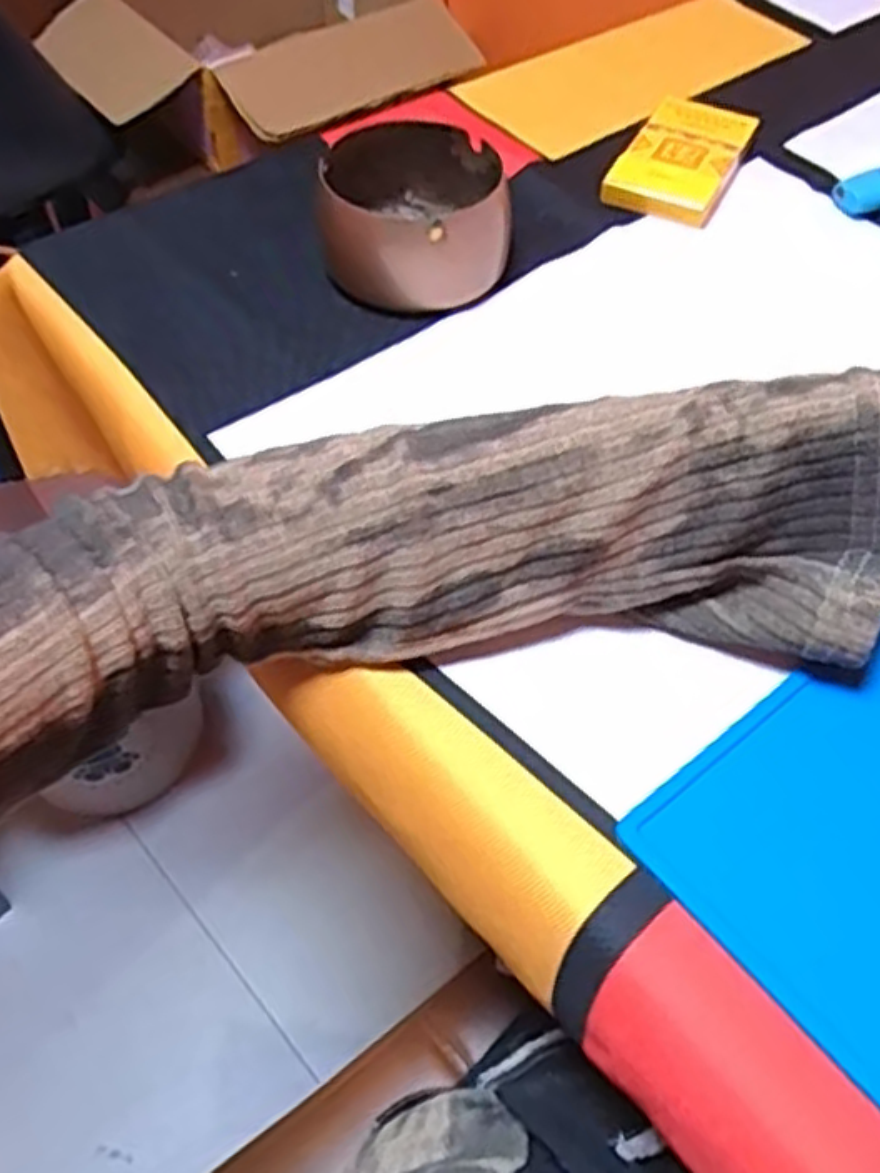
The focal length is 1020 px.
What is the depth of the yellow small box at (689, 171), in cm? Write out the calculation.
Edge pixels: (705, 104), (649, 215)
Physical span ≈ 6.6 cm
Apparent span = sqrt((705 - 649)^2 + (215 - 104)^2) = 124 px
Depth = focal length * physical span / apparent span = 1020 * 6.6 / 124 = 54.3 cm
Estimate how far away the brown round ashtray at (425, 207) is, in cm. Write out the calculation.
Edge pixels: (316, 215), (512, 215)
Physical span ≈ 9.0 cm
Apparent span = 512 - 316 = 196 px
Depth = focal length * physical span / apparent span = 1020 * 9.0 / 196 = 46.8 cm
